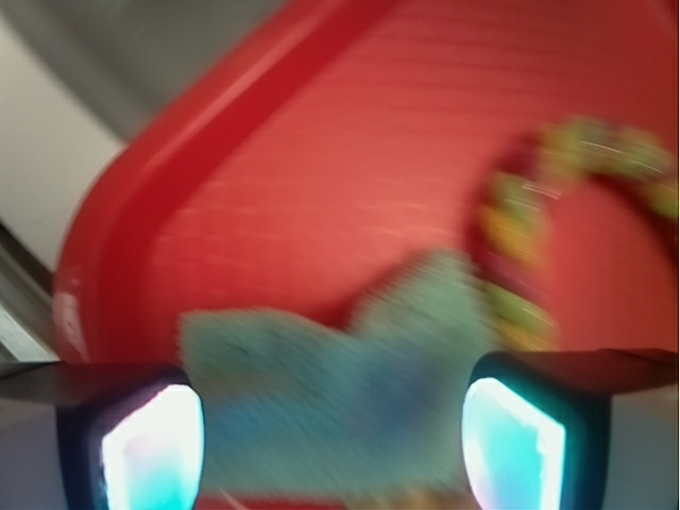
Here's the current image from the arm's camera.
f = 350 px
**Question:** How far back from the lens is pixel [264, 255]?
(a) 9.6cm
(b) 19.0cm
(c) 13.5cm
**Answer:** c

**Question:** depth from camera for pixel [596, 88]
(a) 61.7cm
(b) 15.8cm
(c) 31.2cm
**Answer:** b

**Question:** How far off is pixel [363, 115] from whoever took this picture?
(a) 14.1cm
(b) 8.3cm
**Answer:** a

